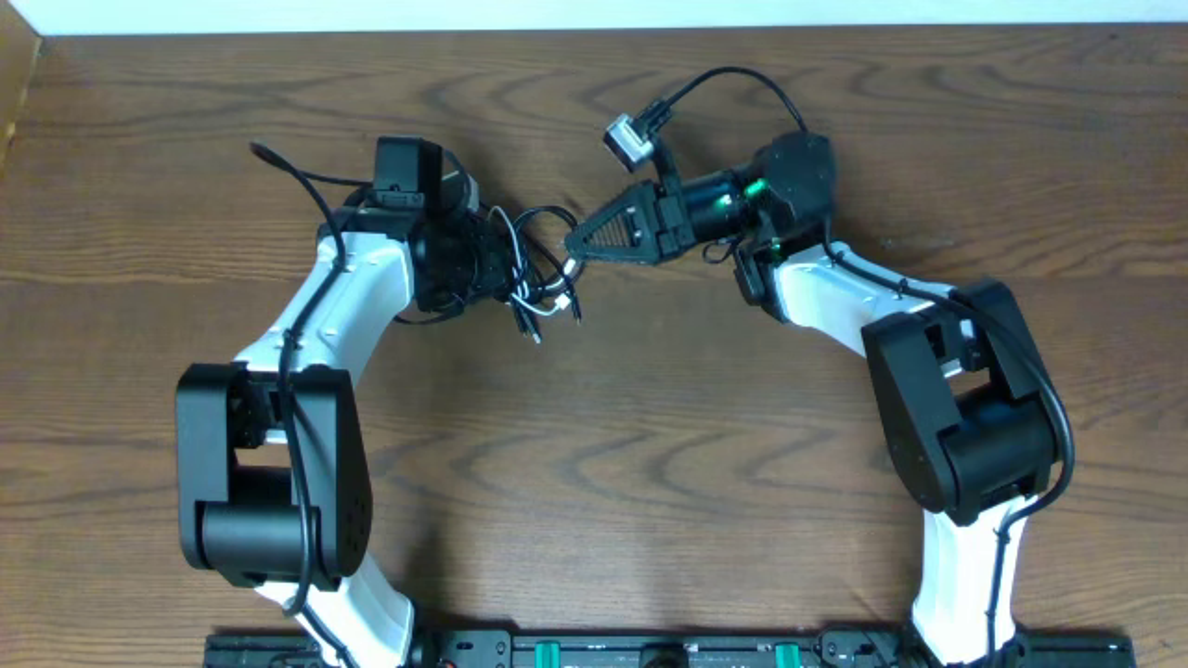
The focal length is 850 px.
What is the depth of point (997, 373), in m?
0.557
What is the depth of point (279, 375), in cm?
48.5
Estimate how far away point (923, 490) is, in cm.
53.9
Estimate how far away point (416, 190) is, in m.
0.713
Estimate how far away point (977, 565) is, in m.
0.581
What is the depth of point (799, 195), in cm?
65.3
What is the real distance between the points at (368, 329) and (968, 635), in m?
0.495
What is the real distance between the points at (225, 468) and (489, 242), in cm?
39.5
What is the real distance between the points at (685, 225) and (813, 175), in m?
0.108
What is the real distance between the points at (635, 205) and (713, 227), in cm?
7.0
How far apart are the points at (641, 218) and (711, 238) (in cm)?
6.6
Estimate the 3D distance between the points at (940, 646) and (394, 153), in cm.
59.2
